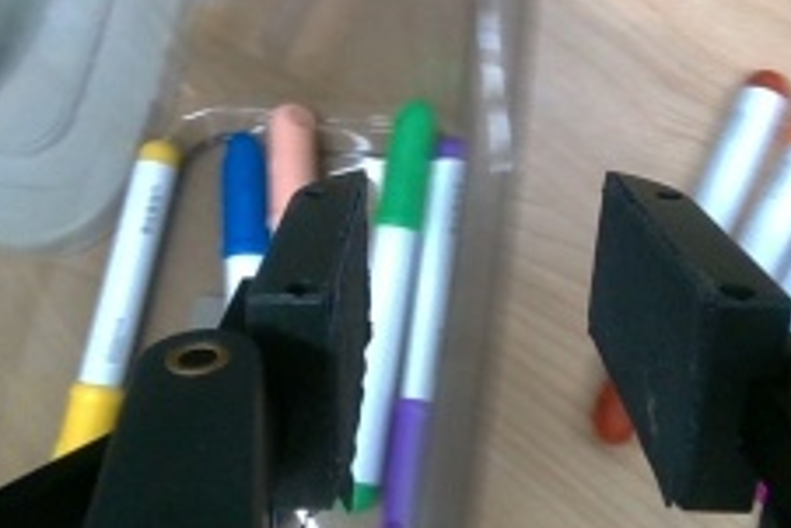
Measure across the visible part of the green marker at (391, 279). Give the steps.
Real size ≈ 13.4 cm
Edges: (359, 509), (416, 104)
Size in pixels = √((416 - 359)² + (509 - 104)²) = 409 px
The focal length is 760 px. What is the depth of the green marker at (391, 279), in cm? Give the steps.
Distance from the camera = focal length × real size / size in pixels = 760 × 13.4 / 409 = 24.9 cm
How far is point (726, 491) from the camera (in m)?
0.079
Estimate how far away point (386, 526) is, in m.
0.236
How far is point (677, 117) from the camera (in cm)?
27.0
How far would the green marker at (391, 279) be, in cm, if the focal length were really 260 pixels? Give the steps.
Distance from the camera = focal length × real size / size in pixels = 260 × 13.4 / 409 = 8.5 cm
